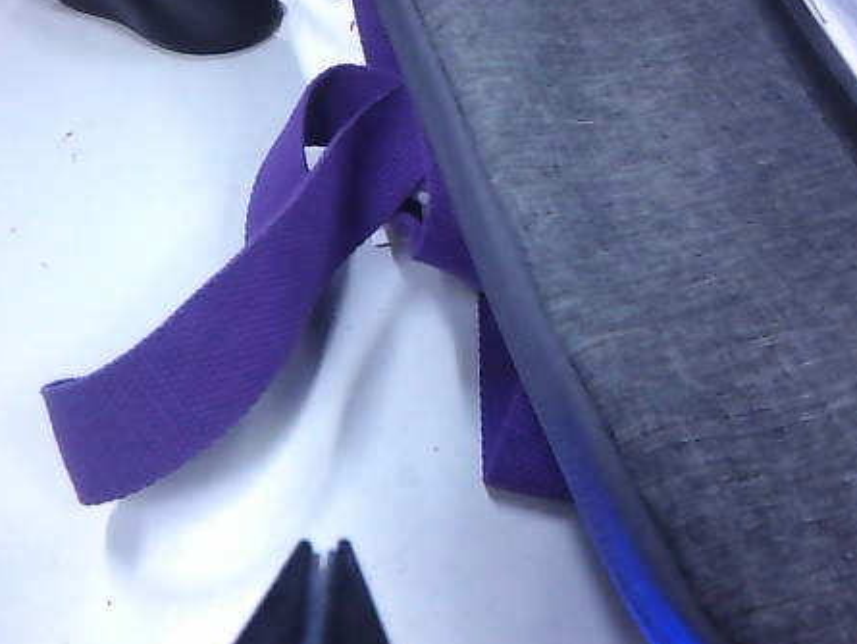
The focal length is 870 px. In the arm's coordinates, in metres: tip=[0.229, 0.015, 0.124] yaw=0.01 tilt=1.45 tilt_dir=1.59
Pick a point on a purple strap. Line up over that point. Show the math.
Purple strap: pixel (257, 305)
Going straight down, the gripper lands: below the image
Error right in the image ≈ -0.038 m
Error up in the image ≈ 0.112 m
Image right, in the arm's axes = (cos(yaw), sin(yaw)) = (cos(0.01), sin(0.01)) = (1.000, 0.010)
Image up, in the arm's axes = (-sin(yaw), cos(yaw)) = (-0.010, 1.000)
Move = error right · image right + error up · image up = -0.038 · (1.000, 0.010) + 0.112 · (-0.010, 1.000) = (-0.039, 0.112) m
Goal = tip + move = (0.229, 0.015) + (-0.039, 0.112) = (0.190, 0.127) m
Distance to move = √((-0.039)² + 0.112²) = 0.119 m
Lined up before moving (within 0.02 m)? 0.119 ≥ 0.02, so no
